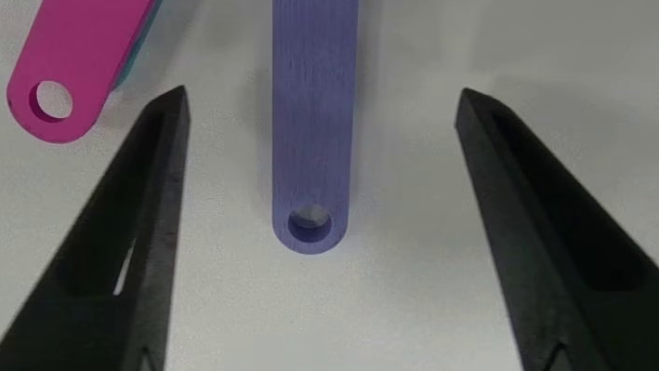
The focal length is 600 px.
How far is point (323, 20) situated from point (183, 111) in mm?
36

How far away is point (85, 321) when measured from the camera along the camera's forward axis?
74 mm

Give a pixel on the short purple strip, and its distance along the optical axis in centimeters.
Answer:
[315, 50], 12.8 centimeters

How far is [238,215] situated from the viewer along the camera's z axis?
0.491ft

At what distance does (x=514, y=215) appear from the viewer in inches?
3.83

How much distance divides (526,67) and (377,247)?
0.183ft

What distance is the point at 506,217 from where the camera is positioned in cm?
10.1

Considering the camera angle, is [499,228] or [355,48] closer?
[499,228]

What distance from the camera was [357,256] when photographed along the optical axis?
155mm

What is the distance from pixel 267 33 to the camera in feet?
0.430

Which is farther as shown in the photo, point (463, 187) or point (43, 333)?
point (463, 187)

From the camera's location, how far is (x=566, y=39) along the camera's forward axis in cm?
13.4

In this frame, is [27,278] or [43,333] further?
[27,278]

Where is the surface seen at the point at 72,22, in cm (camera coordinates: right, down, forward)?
(-5.3, -3.4, 11.7)

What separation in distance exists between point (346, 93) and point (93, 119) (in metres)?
0.056

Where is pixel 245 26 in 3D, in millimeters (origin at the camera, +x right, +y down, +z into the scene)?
(-19, -36, 130)

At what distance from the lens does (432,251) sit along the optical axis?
0.155m

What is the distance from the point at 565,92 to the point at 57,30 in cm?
11.2
